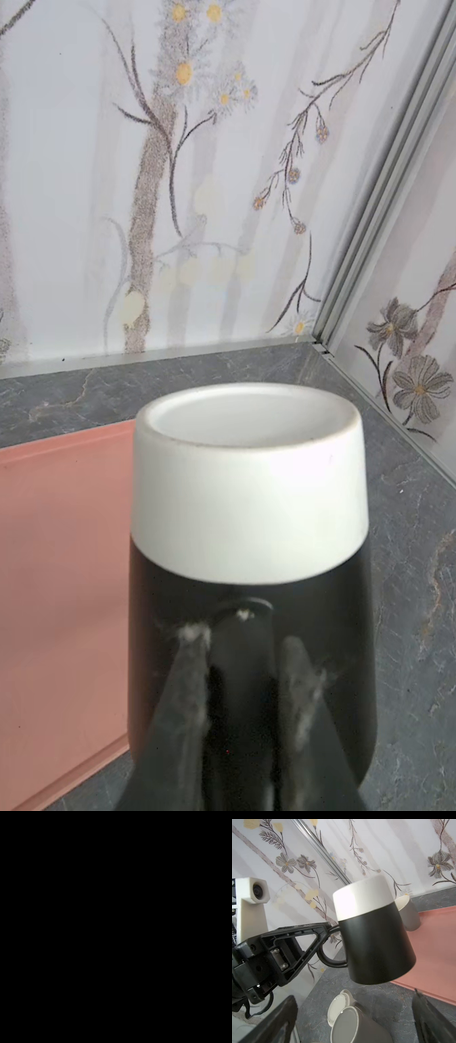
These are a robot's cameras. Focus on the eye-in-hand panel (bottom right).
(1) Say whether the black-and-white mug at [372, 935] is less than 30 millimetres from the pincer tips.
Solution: No.
